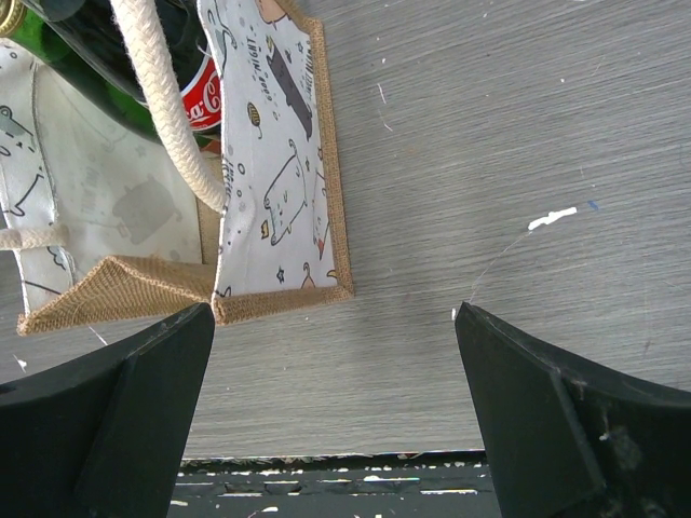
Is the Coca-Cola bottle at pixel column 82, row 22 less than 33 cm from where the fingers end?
Yes.
